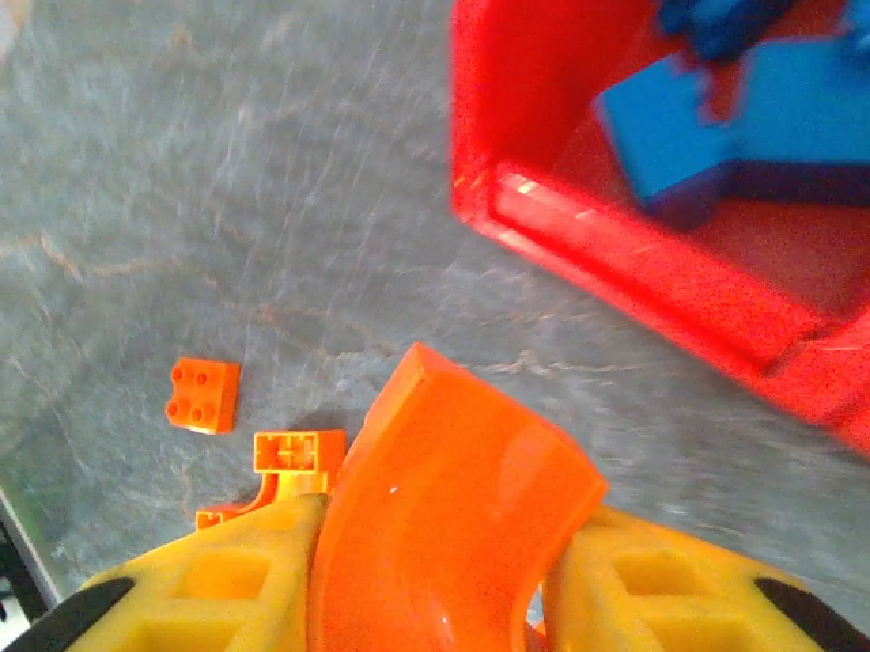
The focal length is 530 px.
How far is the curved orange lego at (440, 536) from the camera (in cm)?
7.4
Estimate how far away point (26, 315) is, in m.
0.328
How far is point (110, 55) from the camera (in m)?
0.325
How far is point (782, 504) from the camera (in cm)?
15.1
